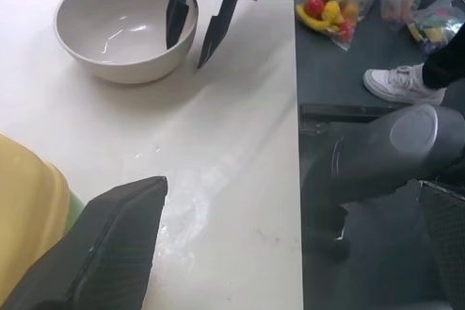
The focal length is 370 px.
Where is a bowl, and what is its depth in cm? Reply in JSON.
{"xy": [110, 21], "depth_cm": 38.6}
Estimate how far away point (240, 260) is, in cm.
31.2
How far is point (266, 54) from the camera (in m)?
0.410
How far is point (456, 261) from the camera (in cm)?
8.4
